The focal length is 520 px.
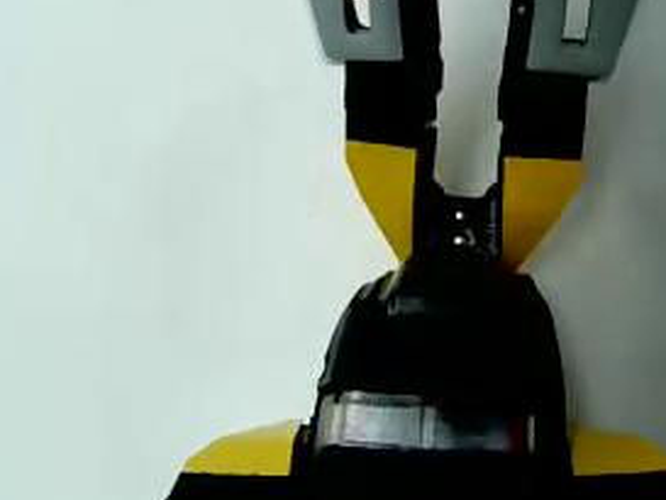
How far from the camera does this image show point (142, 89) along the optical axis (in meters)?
0.228

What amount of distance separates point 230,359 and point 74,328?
0.245 ft

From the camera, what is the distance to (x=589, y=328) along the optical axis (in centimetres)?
15.1

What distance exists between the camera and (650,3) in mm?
181

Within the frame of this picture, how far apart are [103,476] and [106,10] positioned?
0.237 metres

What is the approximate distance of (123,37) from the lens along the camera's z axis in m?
0.245

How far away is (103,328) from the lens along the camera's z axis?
0.193 m

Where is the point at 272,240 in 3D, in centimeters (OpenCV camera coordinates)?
(-2.2, -0.3, 18.7)

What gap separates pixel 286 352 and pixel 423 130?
86mm

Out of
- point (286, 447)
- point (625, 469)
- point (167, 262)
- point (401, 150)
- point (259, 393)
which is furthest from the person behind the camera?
point (167, 262)

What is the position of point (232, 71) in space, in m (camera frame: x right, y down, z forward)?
(-0.046, -0.076, 0.217)

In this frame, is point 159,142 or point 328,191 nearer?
point 328,191

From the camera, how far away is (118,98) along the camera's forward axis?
23.0cm

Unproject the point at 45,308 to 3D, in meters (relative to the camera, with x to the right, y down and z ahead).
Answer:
(-0.128, 0.029, 0.204)

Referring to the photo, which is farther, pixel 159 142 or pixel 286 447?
pixel 159 142

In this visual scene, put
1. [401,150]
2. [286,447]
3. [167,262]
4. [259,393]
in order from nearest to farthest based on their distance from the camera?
1. [286,447]
2. [401,150]
3. [259,393]
4. [167,262]

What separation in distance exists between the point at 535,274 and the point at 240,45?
0.528ft

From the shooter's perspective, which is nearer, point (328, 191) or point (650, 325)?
point (650, 325)

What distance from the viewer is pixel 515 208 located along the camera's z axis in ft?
0.443

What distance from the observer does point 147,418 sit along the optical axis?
17.8 centimetres

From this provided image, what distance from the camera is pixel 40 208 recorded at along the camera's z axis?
221mm

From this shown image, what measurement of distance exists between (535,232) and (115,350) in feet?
0.516

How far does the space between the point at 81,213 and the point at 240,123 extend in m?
0.084
